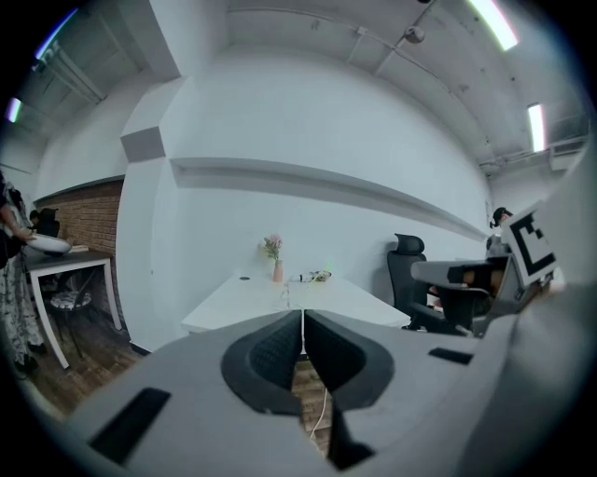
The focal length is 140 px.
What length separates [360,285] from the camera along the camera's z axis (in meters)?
1.067

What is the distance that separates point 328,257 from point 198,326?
2.848 ft

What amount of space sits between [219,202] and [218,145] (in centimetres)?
37.3

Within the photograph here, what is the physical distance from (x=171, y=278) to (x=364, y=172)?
1.575 meters

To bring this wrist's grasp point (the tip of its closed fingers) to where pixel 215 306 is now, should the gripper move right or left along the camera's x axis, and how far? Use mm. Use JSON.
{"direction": "left", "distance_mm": 327}

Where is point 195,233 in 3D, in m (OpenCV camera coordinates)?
(-0.719, -0.034, 0.839)

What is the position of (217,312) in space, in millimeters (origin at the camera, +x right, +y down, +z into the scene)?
(-287, 260, 418)

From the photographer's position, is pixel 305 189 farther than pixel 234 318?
Yes

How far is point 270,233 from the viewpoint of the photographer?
935 millimetres

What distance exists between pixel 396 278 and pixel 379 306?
0.494 m

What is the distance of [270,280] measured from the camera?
2.748ft

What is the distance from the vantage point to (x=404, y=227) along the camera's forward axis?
115.9 centimetres

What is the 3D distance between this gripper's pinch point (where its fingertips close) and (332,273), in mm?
962

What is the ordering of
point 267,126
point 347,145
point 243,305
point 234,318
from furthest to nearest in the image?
1. point 347,145
2. point 267,126
3. point 243,305
4. point 234,318

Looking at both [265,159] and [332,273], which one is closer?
[265,159]

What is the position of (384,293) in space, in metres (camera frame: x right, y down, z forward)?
(0.768, 0.498, 1.118)

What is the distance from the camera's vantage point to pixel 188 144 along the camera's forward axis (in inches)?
26.51

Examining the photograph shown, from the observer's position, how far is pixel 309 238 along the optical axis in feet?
3.231

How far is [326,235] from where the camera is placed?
100.9cm

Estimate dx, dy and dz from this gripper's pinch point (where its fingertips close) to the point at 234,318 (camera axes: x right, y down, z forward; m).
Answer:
(-0.225, 0.213, 0.297)

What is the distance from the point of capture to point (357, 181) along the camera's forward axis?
93.9 cm

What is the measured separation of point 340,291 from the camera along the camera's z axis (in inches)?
29.70

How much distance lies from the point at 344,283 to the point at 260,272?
22.45 inches

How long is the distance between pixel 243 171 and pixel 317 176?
52.1 centimetres

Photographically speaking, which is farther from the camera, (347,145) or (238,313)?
(347,145)

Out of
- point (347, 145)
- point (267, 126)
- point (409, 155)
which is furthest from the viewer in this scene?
point (409, 155)

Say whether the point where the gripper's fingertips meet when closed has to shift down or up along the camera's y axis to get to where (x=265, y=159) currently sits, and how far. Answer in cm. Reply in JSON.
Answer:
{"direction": "up", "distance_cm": 52.8}
